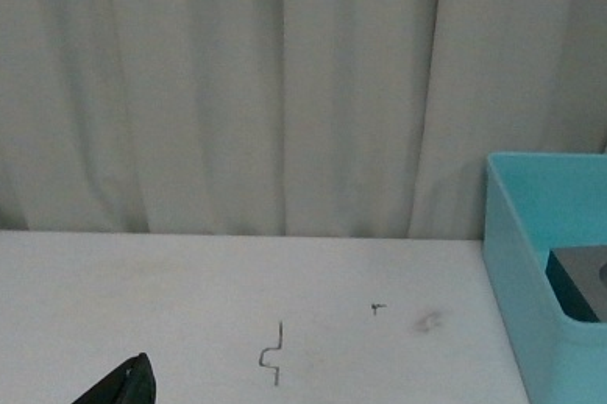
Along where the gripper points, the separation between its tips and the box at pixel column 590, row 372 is 20.1 cm.
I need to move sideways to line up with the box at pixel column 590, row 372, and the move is 14.2 cm to the right.
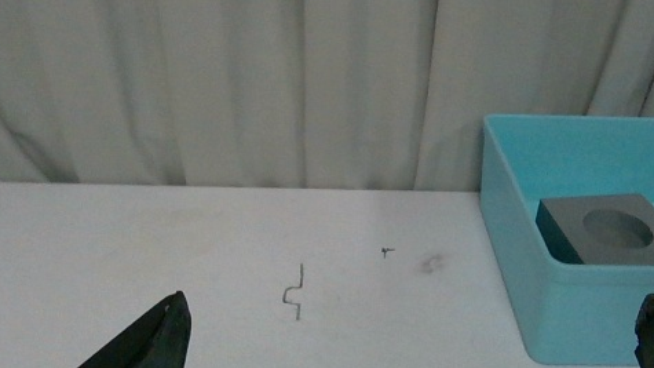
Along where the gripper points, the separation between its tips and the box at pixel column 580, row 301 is 20.0 cm.
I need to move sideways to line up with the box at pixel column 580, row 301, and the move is 14.4 cm to the right.
